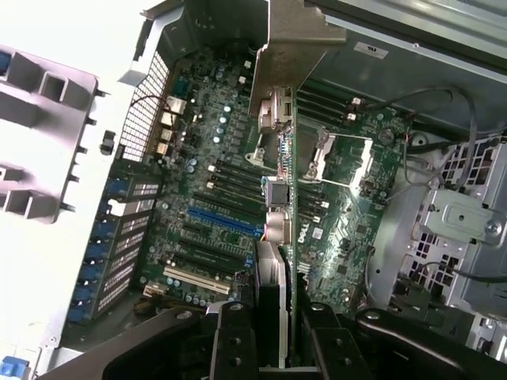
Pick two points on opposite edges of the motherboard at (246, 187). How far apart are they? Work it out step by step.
Real size ≈ 29.7 cm
Endpoints: (158, 164), (380, 222)
Size in pixels = √((380 − 158)² + (222 − 164)²) = 229 px
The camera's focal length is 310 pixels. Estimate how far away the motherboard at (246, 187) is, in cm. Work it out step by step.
Depth = focal length × real size / size in pixels = 310 × 29.7 / 229 = 40.2 cm
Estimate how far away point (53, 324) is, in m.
0.253
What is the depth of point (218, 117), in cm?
40.0
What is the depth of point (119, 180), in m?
0.288
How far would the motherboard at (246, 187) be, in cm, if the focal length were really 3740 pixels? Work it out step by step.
Depth = focal length × real size / size in pixels = 3740 × 29.7 / 229 = 485.1 cm
